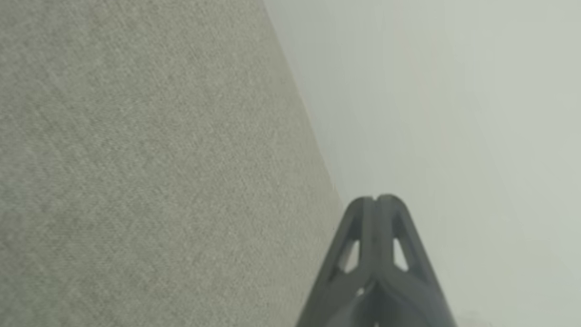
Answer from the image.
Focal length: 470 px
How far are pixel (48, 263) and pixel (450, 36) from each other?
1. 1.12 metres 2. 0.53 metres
2
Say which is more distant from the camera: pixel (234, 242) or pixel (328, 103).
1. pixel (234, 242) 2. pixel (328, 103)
2
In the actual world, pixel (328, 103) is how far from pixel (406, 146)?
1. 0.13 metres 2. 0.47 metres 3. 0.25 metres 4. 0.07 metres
1
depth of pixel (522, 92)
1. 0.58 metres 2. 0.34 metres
1
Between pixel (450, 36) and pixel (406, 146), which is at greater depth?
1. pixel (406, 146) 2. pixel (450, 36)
1
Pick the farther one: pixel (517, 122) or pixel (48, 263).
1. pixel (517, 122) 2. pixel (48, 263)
1
